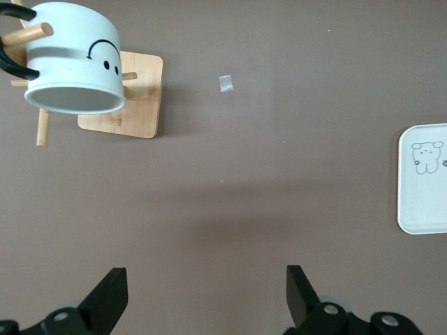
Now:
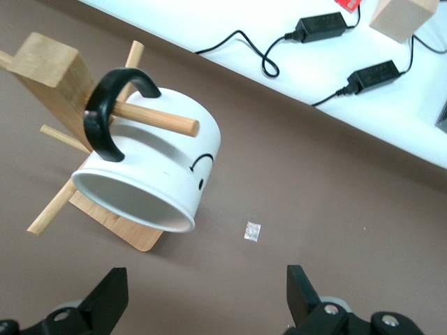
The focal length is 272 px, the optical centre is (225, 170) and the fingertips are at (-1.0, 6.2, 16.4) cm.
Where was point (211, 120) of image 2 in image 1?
[87, 11]
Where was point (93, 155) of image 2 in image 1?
[28, 82]
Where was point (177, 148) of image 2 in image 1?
[68, 47]
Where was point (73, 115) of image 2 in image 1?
out of view
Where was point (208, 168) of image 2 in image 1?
[109, 50]
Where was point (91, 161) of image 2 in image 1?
[29, 85]
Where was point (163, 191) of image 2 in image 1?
[76, 81]
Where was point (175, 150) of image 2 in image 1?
[67, 50]
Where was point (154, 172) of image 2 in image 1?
[62, 71]
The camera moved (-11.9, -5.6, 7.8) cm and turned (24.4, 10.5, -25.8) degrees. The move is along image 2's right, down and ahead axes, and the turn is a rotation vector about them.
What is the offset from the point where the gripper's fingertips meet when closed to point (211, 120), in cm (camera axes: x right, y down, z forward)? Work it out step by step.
Same point in image 1: (87, 11)
Lens distortion: small
Without the rotation = (87, 11) rotated by (-24.4, -10.5, 25.8) degrees = (105, 84)
Parallax in x = 105 − 211 = -106 px
Pixels from centre = 105 − 225 = -120 px
Depth = (focal length × move right − pixels from centre × move ahead) / parallax = (272 × (-11.9) − (-120) × 7.8) / (-106) = (-3236.8 − (-936)) / (-106) = -2300.8 / (-106) = 21.7 cm
Right of the camera = (x − centre x) × depth / focal length = (211 − 225) × 21.7 / 272 = -1.1 cm
Down from the camera = (y − centre y) × depth / focal length = (120 − 170) × 21.7 / 272 = -4.0 cm
From the fingertips = (right, down, depth) − fingertips = (-1.1, -4.0, 21.7) − (-1.0, 6.2, 16.4) = (-0.1, -10.2, 5.3) cm
Between the fingers? no
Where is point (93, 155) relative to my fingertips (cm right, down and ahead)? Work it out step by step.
Same point in image 1: (28, 82)
Lens distortion: small
Without the rotation = (28, 82) rotated by (-24.4, -10.5, 25.8) degrees = (8, 104)
Parallax in x = 8 − 93 = -85 px
Pixels from centre = 8 − 225 = -217 px
Depth = (focal length × move right − pixels from centre × move ahead) / parallax = (272 × (-11.9) − (-217) × 7.8) / (-85) = (-3236.8 − (-1692.6)) / (-85) = -1544.2 / (-85) = 18.2 cm
Right of the camera ≈ -9.0 cm
Down from the camera ≈ -1.0 cm
From the fingertips = (right, down, depth) − fingertips = (-9.0, -1.0, 18.2) − (-1.0, 6.2, 16.4) = (-8.0, -7.2, 1.8) cm
Between the fingers? no
